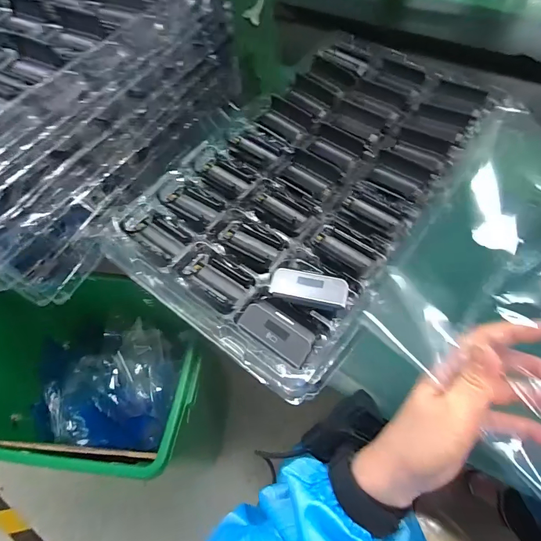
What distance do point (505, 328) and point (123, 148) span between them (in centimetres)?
45.8

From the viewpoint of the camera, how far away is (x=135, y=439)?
0.80 meters

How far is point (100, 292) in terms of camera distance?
3.314 feet

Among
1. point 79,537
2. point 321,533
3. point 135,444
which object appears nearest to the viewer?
point 321,533

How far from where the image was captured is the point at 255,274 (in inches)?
15.65

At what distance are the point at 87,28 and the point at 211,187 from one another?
0.21 m

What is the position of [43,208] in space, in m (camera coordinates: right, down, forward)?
(-0.258, -0.070, 0.412)

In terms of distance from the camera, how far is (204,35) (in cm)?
48.2

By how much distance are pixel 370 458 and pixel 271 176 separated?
336 millimetres

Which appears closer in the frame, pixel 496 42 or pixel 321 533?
pixel 321 533

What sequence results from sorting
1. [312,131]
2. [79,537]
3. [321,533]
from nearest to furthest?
1. [321,533]
2. [312,131]
3. [79,537]

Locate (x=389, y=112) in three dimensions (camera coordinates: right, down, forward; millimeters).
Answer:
(173, -230, 526)

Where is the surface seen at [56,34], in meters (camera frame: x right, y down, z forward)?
(-0.232, -0.256, 0.392)

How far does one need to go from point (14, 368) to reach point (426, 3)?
1433mm

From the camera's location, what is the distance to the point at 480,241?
0.49 m

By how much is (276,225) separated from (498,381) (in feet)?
0.90

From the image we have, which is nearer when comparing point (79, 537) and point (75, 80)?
point (75, 80)

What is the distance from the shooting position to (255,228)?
0.43 metres

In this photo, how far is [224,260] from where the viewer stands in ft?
1.34

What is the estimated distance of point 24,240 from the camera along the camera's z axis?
1.360 ft

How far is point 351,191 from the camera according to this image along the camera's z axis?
1.480ft

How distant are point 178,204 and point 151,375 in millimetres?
474

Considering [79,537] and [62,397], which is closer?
[62,397]
